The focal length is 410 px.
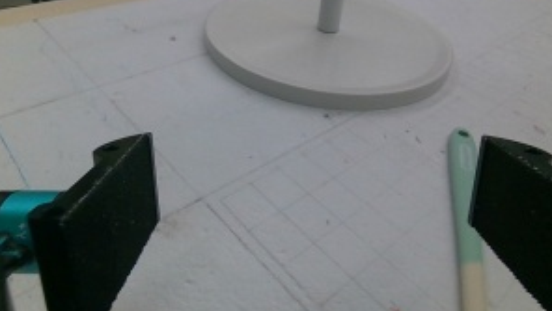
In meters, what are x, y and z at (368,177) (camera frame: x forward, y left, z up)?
(0.224, -0.051, -0.012)

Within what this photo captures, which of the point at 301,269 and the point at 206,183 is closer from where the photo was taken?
the point at 301,269

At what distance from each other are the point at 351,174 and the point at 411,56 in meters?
0.145

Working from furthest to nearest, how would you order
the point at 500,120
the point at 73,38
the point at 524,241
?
the point at 73,38 → the point at 500,120 → the point at 524,241

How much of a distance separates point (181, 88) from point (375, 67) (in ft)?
0.466

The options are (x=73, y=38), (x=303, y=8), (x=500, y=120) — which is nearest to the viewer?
(x=500, y=120)

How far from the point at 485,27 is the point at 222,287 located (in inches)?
15.20

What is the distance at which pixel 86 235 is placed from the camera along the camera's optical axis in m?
0.072

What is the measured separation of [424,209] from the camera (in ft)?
0.689

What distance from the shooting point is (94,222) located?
0.074 m

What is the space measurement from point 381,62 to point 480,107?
3.06 inches

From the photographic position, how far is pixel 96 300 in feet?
0.245

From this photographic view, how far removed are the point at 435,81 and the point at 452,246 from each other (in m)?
0.145

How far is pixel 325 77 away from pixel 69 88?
0.172m

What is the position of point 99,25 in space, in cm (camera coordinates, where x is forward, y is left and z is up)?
(33.7, 15.0, 11.1)

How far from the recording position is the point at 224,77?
0.290 meters

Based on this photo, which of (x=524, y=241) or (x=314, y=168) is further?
(x=314, y=168)

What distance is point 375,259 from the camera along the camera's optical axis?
18.4cm

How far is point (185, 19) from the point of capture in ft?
1.183

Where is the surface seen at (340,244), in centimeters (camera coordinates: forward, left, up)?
(18.9, -3.0, -4.1)

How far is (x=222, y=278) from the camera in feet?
0.560

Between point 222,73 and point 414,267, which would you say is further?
point 222,73

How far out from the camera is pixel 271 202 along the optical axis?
204 mm
